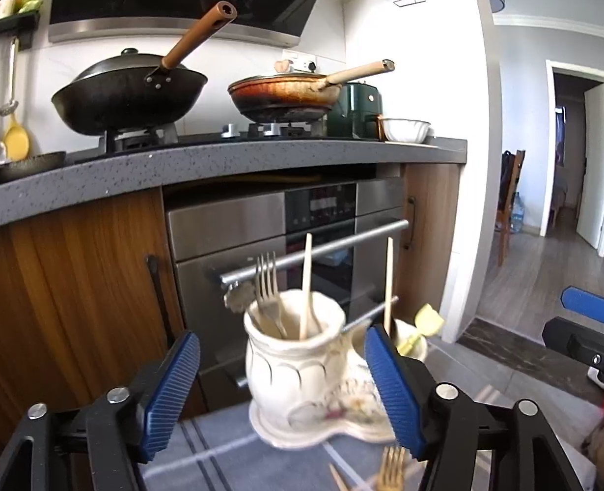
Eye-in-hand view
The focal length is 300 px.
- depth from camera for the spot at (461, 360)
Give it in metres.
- The spot at (461, 360) sits about 1.068 m away.
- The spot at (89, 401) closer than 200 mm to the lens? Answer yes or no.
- no
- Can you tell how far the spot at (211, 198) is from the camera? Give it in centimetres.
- The depth is 43.8 cm.
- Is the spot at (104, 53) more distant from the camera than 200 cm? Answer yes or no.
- no
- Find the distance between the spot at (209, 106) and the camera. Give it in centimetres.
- Roughly 91.9 cm.
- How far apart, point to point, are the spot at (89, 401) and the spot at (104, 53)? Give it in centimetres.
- Just about 91.7 cm.
